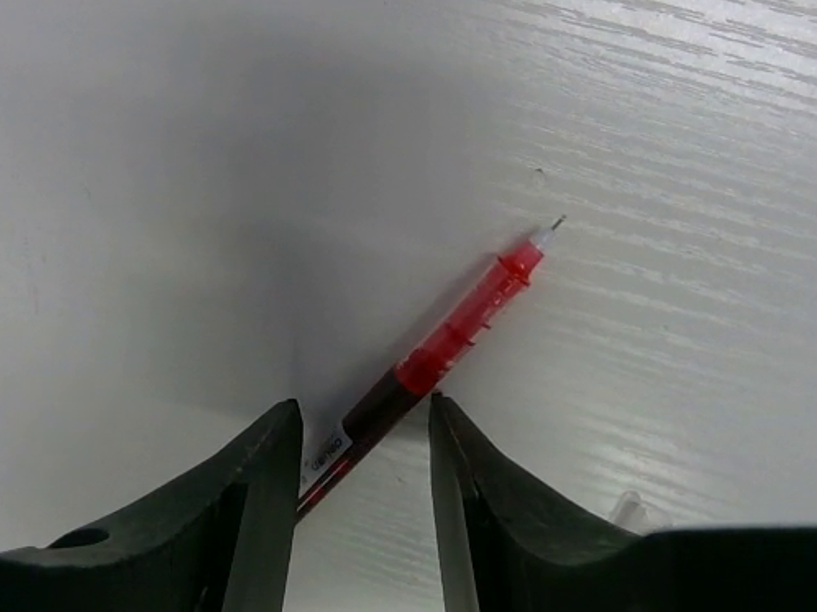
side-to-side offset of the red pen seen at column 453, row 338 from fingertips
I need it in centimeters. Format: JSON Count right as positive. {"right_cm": 2.0}
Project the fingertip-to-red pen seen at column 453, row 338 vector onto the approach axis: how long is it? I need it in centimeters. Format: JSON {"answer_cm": 0.9}
